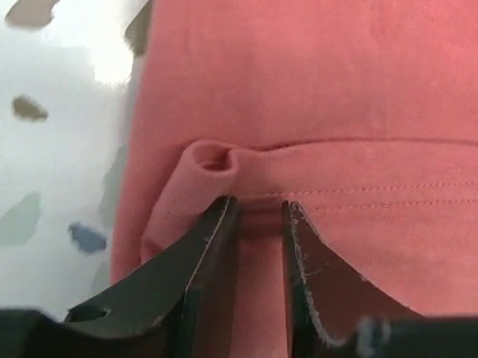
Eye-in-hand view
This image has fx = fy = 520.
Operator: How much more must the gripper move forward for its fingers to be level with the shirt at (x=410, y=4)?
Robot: 7 cm
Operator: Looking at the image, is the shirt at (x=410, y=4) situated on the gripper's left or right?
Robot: right
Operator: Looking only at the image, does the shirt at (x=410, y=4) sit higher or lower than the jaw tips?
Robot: higher
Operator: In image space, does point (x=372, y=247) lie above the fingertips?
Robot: no
